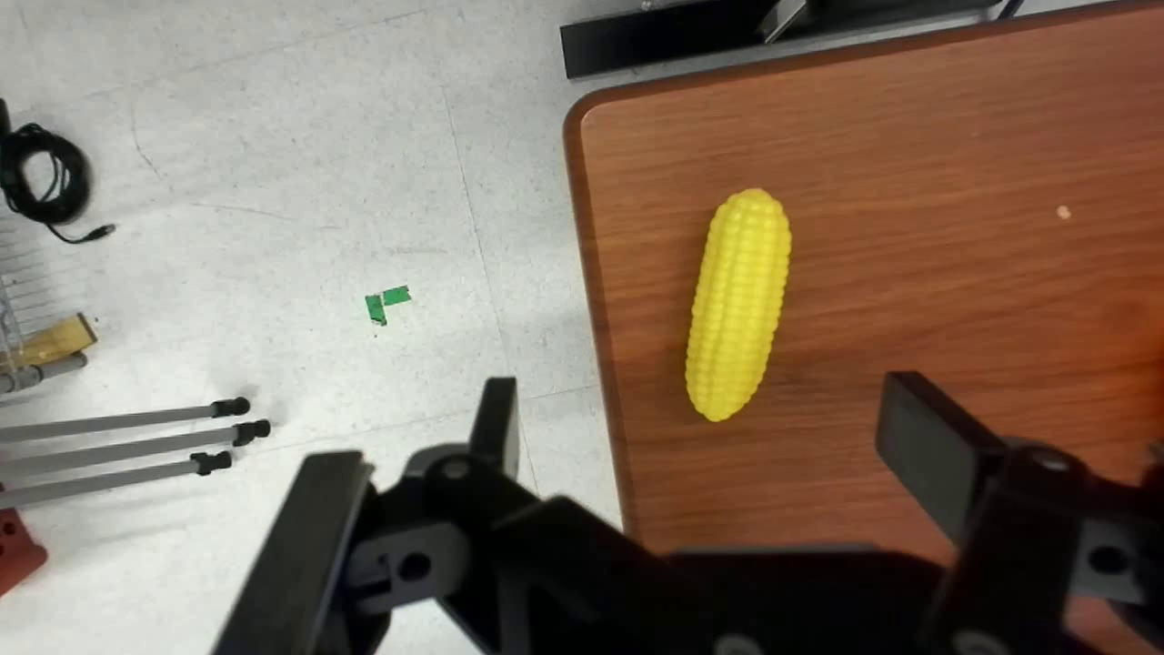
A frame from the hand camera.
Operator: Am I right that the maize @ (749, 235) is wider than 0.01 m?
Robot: yes
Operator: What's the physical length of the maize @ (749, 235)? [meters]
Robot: approximately 0.092 m
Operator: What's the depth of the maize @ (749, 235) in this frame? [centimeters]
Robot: approximately 24.2 cm
